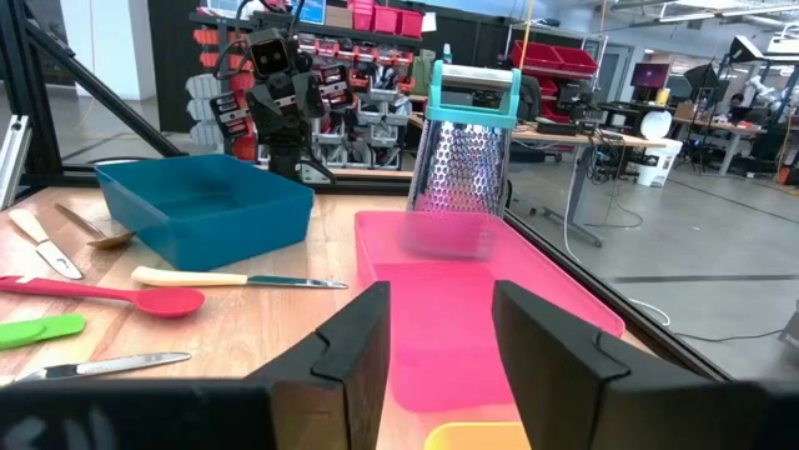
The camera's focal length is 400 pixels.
Tell me whether the jaws would still fall short of the cream-handled knife at pixel (154, 276) once pushed 36 centimetres along their axis. Return a boolean. -> false
Measure the sideways offset of the green spatula from the jaws. I need it in centimeters. Use a full sentence. -> Measured left/right from the fingertips, the green spatula sits 31.5 centimetres left.
Is it an upward or downward move in the gripper's image to point at the green spatula? Use a full sentence. -> For the jaws to point directly at the green spatula, the camera frame direction is down.
Relative to the gripper, is the cream-handled knife at pixel (154, 276) on the left? Return a boolean. -> true
to get to the spoon at pixel (165, 301), which way does the gripper go and how far on each axis
I need it in centimeters. Use a full sentence. -> Getting the fingertips onto the spoon at pixel (165, 301) requires moving 22.8 centimetres left, 13.9 centimetres down and 22.1 centimetres forward.
How much does the wrist need to advance for the fingertips to be even with the green spatula? I need it in centimeters. Use a full sentence. -> The forward distance from the fingertips along the gripper's pointing direction to the green spatula is 16.9 centimetres.
